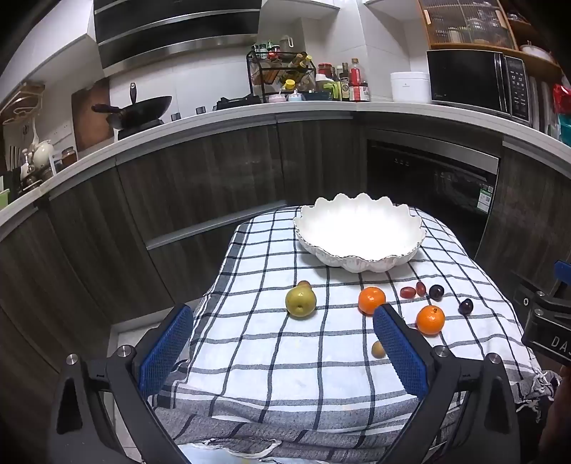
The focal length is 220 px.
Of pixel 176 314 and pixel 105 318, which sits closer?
pixel 176 314

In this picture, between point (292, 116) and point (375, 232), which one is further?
point (292, 116)

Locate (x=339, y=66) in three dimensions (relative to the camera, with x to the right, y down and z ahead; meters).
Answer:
(0.308, -0.945, 0.857)

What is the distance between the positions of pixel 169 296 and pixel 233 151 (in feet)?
2.174

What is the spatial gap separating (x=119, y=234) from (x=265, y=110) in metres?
0.691

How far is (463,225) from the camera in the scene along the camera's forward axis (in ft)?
1.768

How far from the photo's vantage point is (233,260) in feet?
1.540

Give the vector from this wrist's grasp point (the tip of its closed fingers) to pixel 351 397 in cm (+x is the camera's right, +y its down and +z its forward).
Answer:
(8.3, 14.7, 7.3)

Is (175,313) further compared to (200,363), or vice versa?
(200,363)

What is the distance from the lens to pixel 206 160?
2.232ft

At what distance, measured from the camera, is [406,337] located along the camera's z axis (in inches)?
2.89

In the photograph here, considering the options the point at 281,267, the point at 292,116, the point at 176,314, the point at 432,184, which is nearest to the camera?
the point at 176,314

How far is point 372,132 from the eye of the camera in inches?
30.78

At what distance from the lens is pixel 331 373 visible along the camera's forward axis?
0.781 feet

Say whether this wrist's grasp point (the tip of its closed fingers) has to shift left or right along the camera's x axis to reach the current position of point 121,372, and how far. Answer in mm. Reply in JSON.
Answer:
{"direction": "left", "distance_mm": 54}

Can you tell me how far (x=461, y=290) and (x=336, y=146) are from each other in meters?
0.746

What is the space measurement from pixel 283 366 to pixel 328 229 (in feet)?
1.170

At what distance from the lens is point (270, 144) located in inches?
29.24

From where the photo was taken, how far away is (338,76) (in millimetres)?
880

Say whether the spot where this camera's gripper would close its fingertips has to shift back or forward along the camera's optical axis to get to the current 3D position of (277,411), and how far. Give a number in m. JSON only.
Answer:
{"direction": "forward", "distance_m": 0.069}

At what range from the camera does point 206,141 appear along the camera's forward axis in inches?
25.53

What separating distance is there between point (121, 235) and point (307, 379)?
78.1 cm

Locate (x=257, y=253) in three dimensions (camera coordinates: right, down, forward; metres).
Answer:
(-0.054, 0.023, 0.487)

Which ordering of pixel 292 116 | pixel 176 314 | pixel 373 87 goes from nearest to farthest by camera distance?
pixel 176 314 → pixel 292 116 → pixel 373 87

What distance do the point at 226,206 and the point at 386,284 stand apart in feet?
2.037

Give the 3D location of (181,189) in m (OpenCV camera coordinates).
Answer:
(-0.350, -0.188, 0.692)

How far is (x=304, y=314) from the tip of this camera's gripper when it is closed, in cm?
20.4
